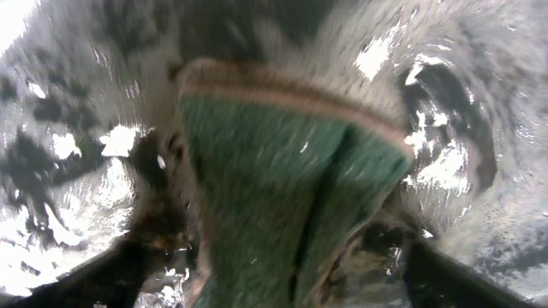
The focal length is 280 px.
Tell me the distance between the camera and the sponge at (x=300, y=162). Give it in cm.
7.8
how to center the jaws on the sponge at (x=300, y=162)? left or right, up or down, how much
Give it in cm. Use signs: + is left and down.
-0.8, -3.6
